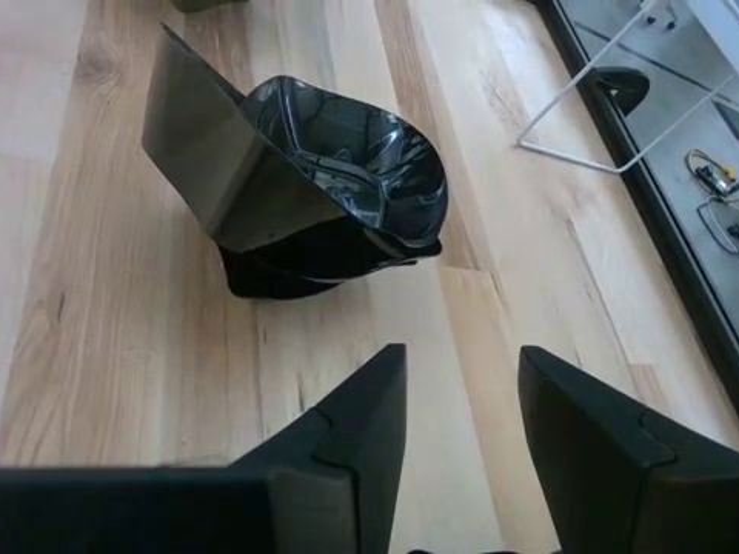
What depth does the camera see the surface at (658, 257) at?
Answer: 38.6 cm.
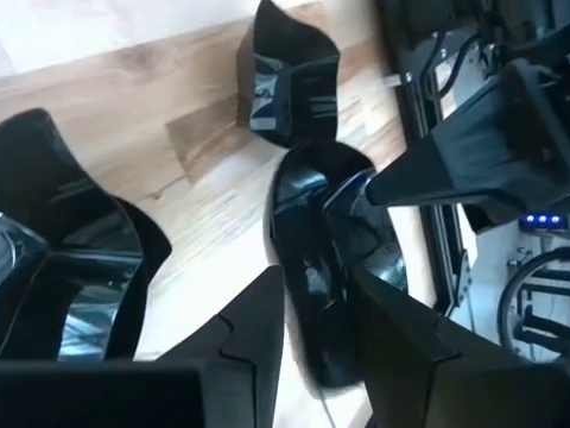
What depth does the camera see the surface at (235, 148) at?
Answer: 26.6 cm.
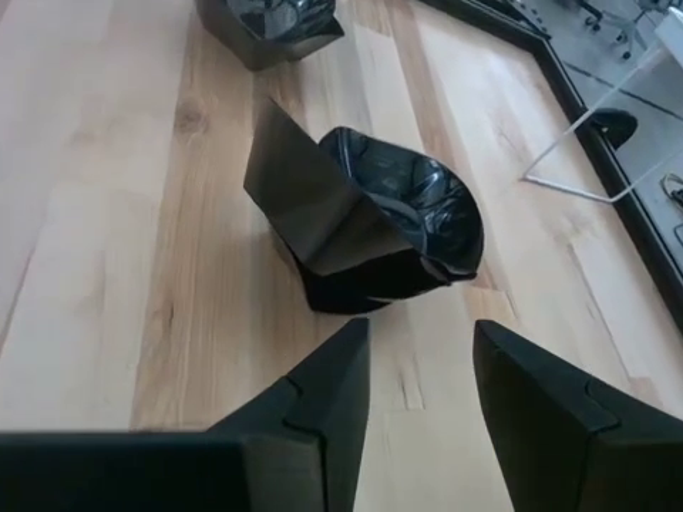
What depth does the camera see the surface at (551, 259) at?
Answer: 34.5 cm.
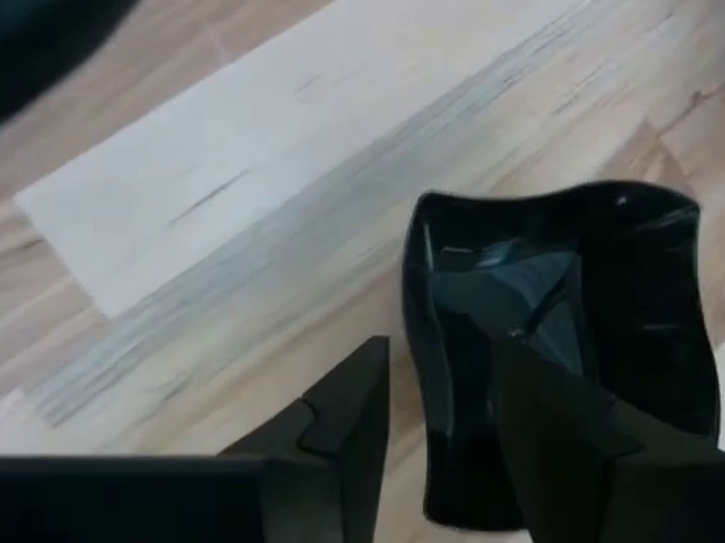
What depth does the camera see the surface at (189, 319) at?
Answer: 14.1 cm.
